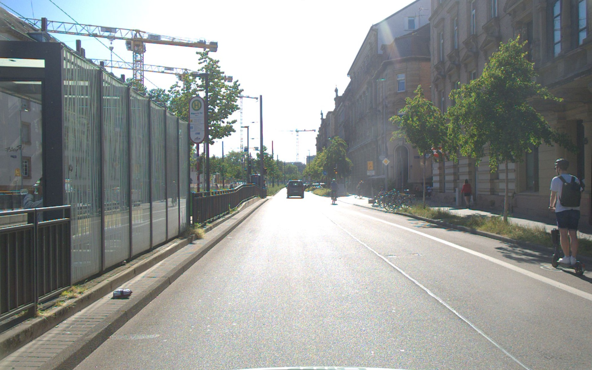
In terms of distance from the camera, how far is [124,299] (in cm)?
600

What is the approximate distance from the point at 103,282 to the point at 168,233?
401 cm

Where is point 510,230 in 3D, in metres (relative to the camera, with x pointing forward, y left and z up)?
(15.18, -6.38, -1.40)

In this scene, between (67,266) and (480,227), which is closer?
(67,266)

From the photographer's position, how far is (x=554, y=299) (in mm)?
6860

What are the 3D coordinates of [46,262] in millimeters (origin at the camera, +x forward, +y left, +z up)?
(4875, 2494, -752)

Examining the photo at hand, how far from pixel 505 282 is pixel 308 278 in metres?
3.16

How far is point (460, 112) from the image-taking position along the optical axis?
15746 millimetres

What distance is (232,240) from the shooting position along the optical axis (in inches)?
524

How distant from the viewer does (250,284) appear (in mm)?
7512

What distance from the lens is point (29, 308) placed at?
4486mm

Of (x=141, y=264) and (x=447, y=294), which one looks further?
(x=141, y=264)

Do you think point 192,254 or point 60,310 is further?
point 192,254

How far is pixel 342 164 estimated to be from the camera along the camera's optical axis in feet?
212

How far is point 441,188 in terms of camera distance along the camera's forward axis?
34873mm

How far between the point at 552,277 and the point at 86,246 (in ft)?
24.4

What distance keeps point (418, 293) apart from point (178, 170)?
638 centimetres

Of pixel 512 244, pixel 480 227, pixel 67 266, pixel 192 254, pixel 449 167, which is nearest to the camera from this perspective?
pixel 67 266

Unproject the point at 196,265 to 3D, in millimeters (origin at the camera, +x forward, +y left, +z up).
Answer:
(9155, 1925, -1467)

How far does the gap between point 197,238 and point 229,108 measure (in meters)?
7.23

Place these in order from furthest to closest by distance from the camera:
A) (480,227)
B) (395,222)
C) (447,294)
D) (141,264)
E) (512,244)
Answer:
1. (395,222)
2. (480,227)
3. (512,244)
4. (141,264)
5. (447,294)

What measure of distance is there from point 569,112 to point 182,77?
14120 mm

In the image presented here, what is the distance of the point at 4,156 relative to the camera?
147 ft
